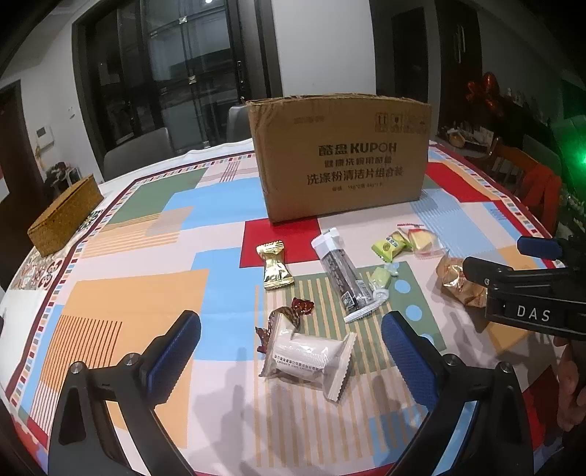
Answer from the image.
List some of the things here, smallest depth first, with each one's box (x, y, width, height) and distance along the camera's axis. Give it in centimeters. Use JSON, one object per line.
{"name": "white wrapped snack", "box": [259, 307, 97, 94], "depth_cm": 13.2}
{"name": "gold wrapped candy", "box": [436, 253, 51, 55], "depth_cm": 16.9}
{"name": "clear plastic snack packet", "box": [311, 228, 62, 85], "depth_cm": 18.3}
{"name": "gold wrapped candy", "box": [256, 241, 38, 49], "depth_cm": 22.1}
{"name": "clear plastic snack packet", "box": [397, 223, 49, 35], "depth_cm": 22.9}
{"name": "cardboard box", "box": [248, 94, 183, 128], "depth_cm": 23.5}
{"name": "gray chair", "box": [103, 127, 72, 54], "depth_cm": 70.7}
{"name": "gray chair", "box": [226, 105, 26, 37], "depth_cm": 84.7}

